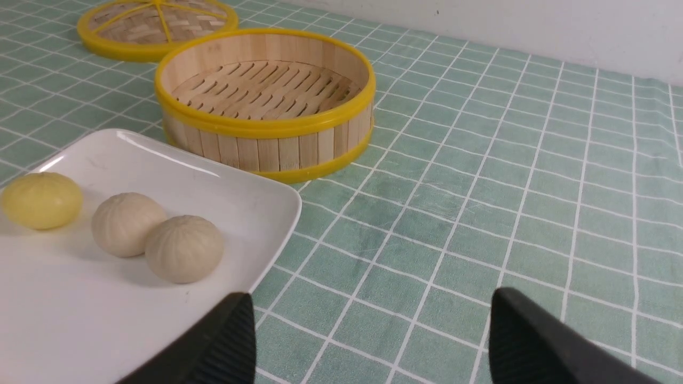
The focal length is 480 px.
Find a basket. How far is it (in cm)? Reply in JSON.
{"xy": [267, 89], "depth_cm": 55.3}
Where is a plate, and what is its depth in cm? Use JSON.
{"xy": [93, 313], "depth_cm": 33.3}
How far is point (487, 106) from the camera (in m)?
0.602
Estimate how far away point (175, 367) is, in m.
0.082
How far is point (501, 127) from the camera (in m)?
0.565
